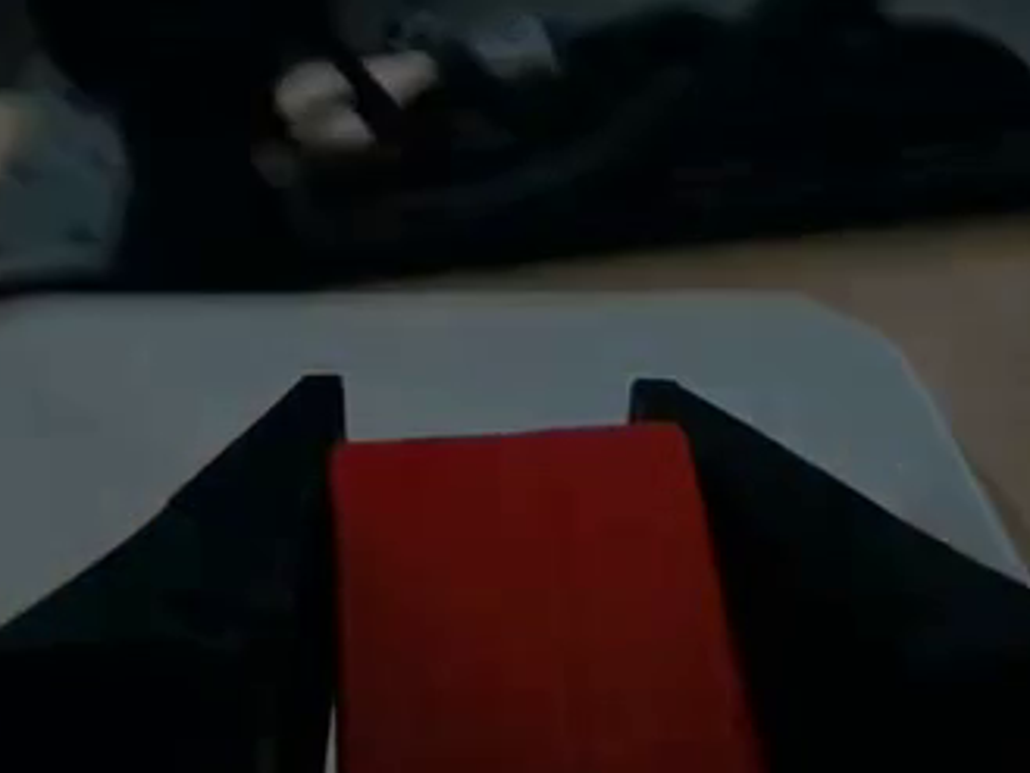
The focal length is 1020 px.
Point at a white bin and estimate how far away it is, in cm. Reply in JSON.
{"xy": [54, 467], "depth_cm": 21.4}
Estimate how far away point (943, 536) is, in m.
0.17
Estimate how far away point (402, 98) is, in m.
0.42
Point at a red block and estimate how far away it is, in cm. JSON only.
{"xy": [543, 608], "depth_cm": 7.2}
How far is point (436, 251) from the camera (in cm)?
35.6
